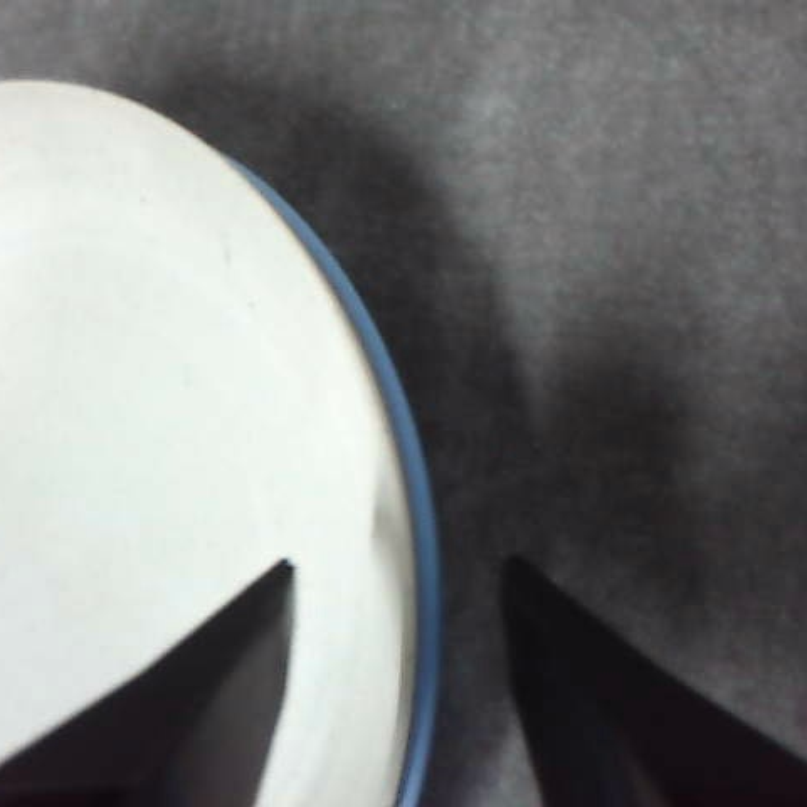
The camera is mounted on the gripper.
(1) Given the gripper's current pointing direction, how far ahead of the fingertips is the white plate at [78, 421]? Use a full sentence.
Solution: Measured along the approach axis, the fingertips are short of the white plate at [78, 421] by 5.8 cm.
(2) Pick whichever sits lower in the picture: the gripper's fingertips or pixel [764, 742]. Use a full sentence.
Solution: In the picture, pixel [764, 742] appears lower than the gripper's fingertips.
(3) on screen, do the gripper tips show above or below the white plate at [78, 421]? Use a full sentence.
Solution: The gripper tips appear below the white plate at [78, 421] in the 2D image.
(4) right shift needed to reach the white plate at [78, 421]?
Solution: no
